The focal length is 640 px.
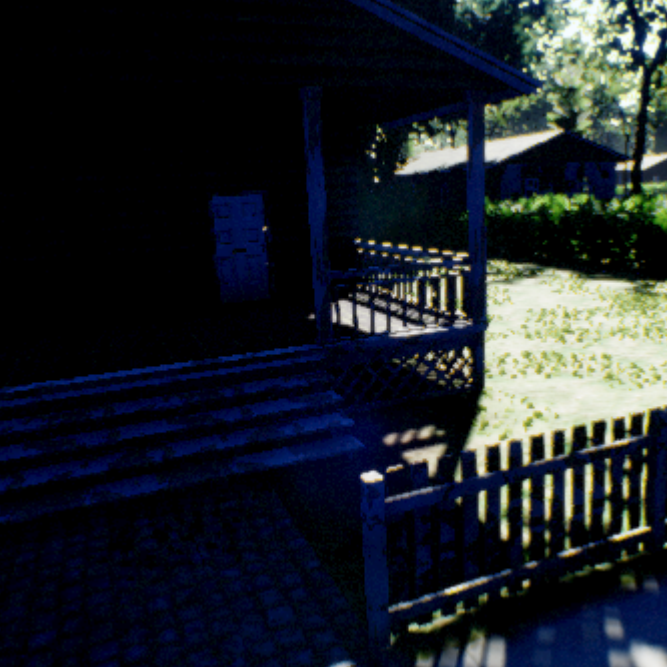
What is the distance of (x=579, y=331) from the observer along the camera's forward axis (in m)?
13.4

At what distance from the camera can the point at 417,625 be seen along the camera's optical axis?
4623 mm

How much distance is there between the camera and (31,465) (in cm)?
795

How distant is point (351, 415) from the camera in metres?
9.18

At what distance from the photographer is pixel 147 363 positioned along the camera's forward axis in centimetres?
879

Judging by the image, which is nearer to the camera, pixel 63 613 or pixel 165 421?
pixel 63 613

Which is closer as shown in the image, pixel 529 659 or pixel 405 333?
pixel 529 659

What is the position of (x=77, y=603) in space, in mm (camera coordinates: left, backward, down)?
(2030, -5282, 2146)

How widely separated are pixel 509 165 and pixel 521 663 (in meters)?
42.7

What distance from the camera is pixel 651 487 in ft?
16.8

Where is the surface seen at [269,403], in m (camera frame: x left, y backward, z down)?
(0.79, -8.10, 0.87)

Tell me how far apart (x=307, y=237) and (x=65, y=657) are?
33.2ft

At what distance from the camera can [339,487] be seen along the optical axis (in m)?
6.98

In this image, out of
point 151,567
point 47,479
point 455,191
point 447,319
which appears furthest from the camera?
point 455,191

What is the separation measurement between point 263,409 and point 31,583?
121 inches

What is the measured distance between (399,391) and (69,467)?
196 inches

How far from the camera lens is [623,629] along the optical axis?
171 inches

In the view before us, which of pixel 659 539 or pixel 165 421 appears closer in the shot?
pixel 659 539

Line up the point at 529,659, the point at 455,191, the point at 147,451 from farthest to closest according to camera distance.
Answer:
the point at 455,191 → the point at 147,451 → the point at 529,659

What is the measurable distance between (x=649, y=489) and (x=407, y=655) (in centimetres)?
241

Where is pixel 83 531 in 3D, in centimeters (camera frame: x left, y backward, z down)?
(242, -643, 192)

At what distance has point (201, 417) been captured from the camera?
7750mm

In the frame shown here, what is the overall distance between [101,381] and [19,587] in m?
2.76
